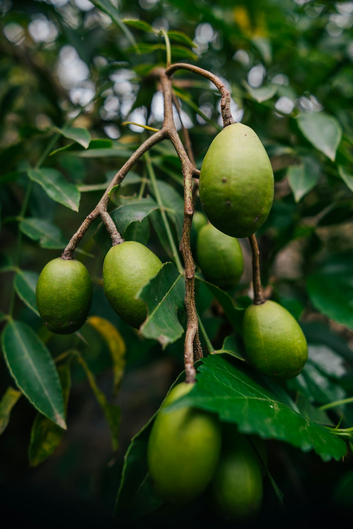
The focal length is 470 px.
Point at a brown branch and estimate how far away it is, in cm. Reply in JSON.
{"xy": [185, 237], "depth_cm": 28.3}
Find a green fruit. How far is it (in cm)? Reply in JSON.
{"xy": [183, 449], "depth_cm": 22.5}
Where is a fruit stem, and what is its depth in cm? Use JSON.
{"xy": [256, 272], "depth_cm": 33.2}
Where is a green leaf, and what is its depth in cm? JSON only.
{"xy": [255, 408], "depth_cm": 24.9}
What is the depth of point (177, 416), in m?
0.233
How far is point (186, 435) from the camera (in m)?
0.228
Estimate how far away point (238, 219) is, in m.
0.264
